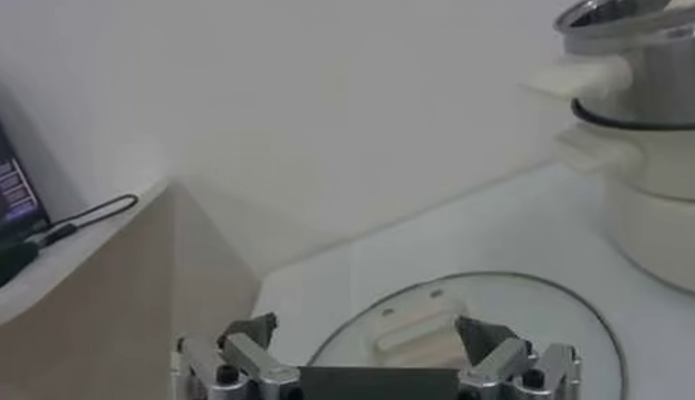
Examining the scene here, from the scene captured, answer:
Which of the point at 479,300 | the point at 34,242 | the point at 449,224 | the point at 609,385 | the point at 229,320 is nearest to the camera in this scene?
the point at 609,385

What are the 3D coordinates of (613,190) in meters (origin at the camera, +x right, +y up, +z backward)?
(0.225, 0.008, -0.389)

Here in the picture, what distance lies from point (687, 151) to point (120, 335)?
787mm

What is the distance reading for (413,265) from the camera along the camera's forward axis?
0.565 m

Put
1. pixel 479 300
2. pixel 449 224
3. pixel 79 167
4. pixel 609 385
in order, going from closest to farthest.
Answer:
pixel 609 385 < pixel 479 300 < pixel 449 224 < pixel 79 167

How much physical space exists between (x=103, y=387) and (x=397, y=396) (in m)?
0.814

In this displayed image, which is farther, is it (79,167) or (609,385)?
(79,167)

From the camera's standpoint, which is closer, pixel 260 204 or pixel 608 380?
pixel 608 380

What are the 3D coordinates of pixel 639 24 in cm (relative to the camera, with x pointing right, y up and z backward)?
(17.6, 10.5, -27.9)

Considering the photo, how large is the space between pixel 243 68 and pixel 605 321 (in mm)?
507

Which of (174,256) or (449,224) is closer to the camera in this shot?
(449,224)

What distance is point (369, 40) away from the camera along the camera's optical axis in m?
0.607

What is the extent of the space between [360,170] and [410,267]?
0.172 meters

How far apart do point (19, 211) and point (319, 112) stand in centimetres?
44.1

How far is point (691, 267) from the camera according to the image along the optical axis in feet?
1.101

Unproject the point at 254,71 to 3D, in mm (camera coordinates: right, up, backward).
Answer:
(-123, 171, -623)

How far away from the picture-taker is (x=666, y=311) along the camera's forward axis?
0.353 meters

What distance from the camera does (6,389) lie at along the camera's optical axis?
0.792m

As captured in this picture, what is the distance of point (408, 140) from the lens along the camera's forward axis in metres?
0.650

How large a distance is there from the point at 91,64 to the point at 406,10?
16.66 inches

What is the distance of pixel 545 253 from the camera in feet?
1.572

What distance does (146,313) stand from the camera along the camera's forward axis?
0.739 metres

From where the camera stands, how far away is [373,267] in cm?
59.7
